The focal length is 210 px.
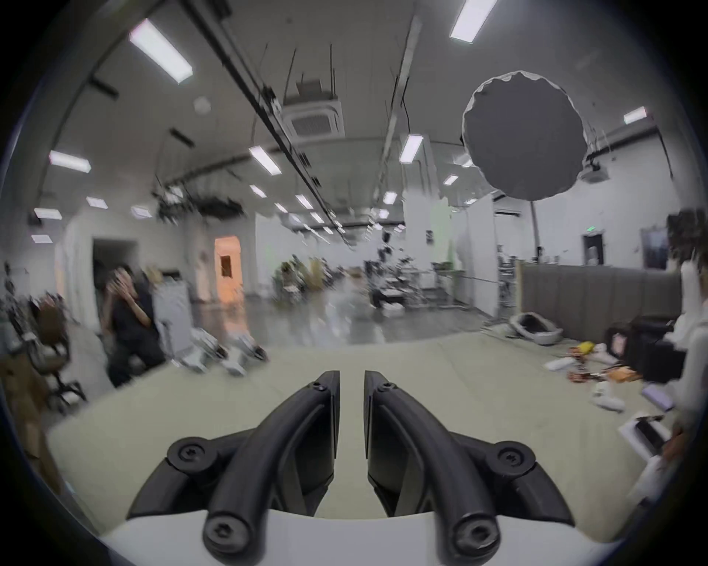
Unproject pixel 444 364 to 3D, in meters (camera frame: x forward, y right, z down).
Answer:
(0.732, 0.355, 0.316)

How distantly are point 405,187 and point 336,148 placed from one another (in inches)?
101.44

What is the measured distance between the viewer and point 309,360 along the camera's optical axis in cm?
88.5

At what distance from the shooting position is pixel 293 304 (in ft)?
18.201

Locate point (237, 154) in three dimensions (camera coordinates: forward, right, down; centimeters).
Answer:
(464.1, -330.4, -368.9)

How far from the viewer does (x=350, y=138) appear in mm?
5445

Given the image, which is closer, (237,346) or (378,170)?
(237,346)

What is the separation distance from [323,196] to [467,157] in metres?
5.569

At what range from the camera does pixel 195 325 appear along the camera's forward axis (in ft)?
12.105

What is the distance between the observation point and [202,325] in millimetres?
3655

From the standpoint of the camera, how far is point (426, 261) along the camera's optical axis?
5.771 metres

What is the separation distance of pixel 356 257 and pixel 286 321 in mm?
3991

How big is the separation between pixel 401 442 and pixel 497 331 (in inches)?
47.21

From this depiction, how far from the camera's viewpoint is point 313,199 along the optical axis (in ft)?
24.265

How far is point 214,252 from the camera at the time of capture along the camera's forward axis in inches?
248.32

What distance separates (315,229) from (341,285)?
7.529ft

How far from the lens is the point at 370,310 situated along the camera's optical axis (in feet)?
13.969

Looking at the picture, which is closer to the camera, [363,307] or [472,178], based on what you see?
[363,307]

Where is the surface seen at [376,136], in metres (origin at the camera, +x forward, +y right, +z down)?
(5.351, 0.690, -4.493)

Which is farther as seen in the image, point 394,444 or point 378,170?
point 378,170

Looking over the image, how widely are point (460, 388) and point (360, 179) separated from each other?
7.831 metres

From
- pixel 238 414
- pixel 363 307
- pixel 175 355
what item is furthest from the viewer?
pixel 363 307

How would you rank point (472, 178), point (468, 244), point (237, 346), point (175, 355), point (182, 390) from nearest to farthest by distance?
1. point (182, 390)
2. point (237, 346)
3. point (175, 355)
4. point (468, 244)
5. point (472, 178)
